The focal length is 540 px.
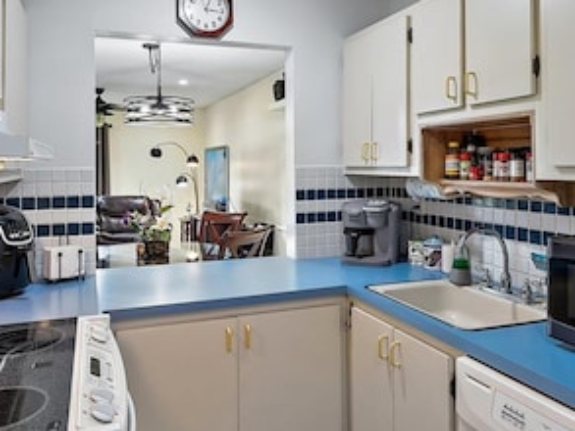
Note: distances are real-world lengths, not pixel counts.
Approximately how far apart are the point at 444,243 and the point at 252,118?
170 inches

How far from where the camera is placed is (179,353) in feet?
6.66

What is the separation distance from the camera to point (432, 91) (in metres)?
2.09

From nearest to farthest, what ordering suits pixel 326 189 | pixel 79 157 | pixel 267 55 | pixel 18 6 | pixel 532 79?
pixel 532 79
pixel 18 6
pixel 79 157
pixel 326 189
pixel 267 55

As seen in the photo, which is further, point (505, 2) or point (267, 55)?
point (267, 55)

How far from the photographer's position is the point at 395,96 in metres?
2.34

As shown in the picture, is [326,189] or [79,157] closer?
[79,157]

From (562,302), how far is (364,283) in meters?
0.86

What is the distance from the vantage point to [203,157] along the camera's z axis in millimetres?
9208

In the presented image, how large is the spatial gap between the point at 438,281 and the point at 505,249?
31cm

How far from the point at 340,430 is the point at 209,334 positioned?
0.72 m

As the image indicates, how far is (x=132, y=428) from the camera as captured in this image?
137 cm

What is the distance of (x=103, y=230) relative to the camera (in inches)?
218

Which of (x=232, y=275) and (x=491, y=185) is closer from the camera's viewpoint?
(x=491, y=185)

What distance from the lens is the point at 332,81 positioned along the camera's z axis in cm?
282

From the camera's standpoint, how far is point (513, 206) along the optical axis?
2156 mm

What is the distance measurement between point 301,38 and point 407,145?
88 centimetres

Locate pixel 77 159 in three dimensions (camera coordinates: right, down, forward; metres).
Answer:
(-0.94, -0.26, 2.39)

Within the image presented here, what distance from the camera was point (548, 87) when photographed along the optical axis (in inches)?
62.4

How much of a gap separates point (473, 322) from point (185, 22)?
1.83 meters

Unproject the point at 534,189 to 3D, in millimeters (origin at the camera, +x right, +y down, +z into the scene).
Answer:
(808, -94, 1759)

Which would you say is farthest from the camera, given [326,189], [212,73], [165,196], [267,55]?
[165,196]

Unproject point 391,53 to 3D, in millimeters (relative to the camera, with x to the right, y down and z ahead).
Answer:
(466, -732, 2346)
